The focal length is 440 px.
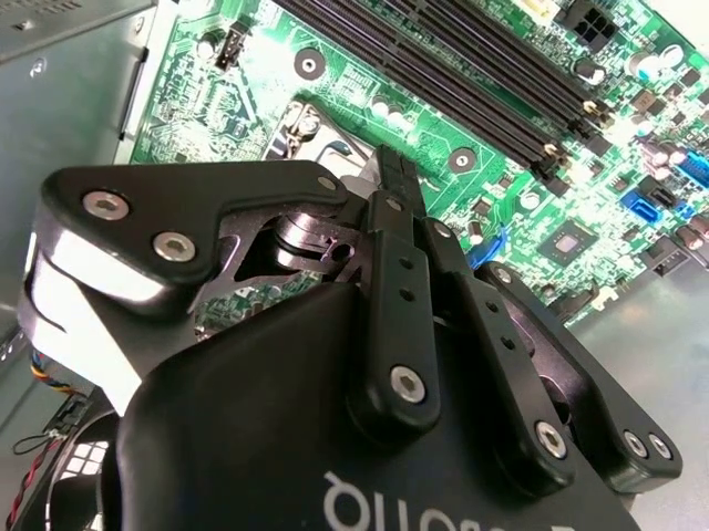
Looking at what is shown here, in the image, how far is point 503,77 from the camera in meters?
0.17

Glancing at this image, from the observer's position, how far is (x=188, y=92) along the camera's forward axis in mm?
176

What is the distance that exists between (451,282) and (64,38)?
0.12 metres

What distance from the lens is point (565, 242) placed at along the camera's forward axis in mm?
217

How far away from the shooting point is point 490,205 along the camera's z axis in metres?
0.20

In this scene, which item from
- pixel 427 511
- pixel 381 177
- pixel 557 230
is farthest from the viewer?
pixel 557 230

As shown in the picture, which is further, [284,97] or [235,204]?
[284,97]

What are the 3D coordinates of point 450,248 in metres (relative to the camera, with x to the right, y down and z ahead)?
(0.029, -0.005, 0.130)

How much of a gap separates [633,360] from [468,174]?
16.3 centimetres

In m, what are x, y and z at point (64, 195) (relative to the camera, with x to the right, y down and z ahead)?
(-0.048, -0.012, 0.073)

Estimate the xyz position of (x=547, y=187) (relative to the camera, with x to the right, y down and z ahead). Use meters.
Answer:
(0.079, -0.031, 0.177)

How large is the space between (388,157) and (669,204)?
133 millimetres

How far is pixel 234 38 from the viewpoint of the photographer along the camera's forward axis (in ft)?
0.51

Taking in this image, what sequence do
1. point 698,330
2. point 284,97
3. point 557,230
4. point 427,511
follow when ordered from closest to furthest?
point 427,511, point 284,97, point 557,230, point 698,330

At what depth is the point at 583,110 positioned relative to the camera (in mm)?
171

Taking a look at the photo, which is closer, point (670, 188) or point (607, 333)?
point (670, 188)

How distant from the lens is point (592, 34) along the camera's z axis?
0.15 meters

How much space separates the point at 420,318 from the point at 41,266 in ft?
0.23

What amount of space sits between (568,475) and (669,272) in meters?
0.19

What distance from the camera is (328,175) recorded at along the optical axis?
0.13 meters

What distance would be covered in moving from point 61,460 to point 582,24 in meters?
0.24

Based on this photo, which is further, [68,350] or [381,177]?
[381,177]

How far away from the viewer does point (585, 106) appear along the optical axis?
171mm
